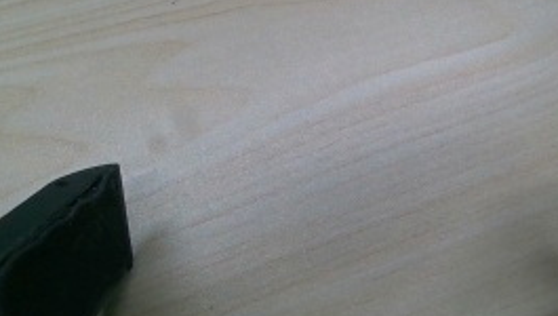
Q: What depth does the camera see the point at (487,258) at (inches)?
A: 3.7 in
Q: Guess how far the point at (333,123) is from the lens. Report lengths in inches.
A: 4.4 in
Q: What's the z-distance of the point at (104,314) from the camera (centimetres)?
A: 9.5 cm
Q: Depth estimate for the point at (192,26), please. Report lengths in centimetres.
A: 12.8 cm
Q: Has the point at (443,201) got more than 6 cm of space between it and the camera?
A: Yes
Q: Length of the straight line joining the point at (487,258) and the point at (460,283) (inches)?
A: 0.3 in
